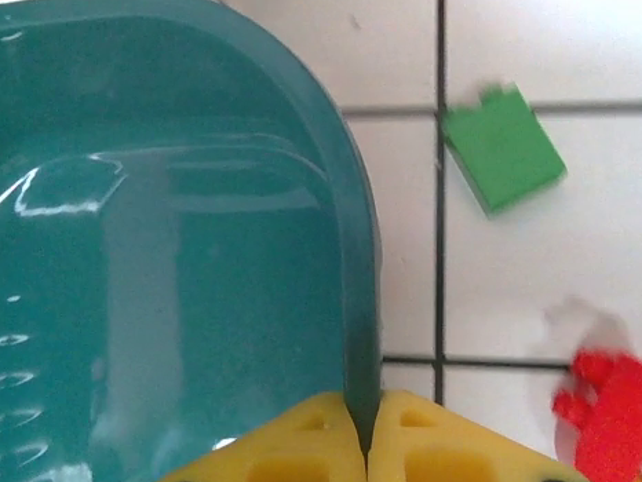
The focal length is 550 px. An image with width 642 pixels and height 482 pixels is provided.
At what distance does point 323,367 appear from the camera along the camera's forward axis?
157mm

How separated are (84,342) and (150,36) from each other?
0.11 meters

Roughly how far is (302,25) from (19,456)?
0.641 ft

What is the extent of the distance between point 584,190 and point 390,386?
0.11 meters

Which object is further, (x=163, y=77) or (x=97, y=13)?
(x=163, y=77)

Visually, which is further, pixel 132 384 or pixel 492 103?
pixel 492 103

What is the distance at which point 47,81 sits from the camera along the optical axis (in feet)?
0.44

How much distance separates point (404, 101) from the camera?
0.733ft

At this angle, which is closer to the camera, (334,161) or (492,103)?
(334,161)

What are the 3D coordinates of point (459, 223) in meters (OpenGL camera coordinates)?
(0.055, 0.007, -0.211)

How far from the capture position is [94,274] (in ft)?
0.57

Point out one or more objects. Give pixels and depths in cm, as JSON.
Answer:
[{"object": "red brick", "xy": [615, 405], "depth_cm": 16.3}, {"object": "green brick", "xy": [504, 146], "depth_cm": 19.8}]

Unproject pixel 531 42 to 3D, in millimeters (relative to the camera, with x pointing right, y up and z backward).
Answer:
(86, 82, -216)

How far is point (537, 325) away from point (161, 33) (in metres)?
0.16

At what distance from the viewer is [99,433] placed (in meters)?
0.18

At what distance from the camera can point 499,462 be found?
6.6cm

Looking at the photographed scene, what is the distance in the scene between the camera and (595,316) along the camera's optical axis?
196mm

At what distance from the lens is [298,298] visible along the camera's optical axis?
159 mm
